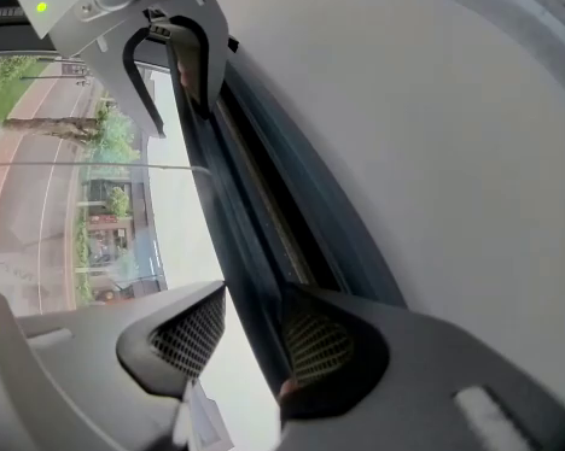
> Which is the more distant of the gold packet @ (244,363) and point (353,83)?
not in frame
> Quick one: depth of the can @ (353,122)? Report lengths in cm. Round it.
can not visible
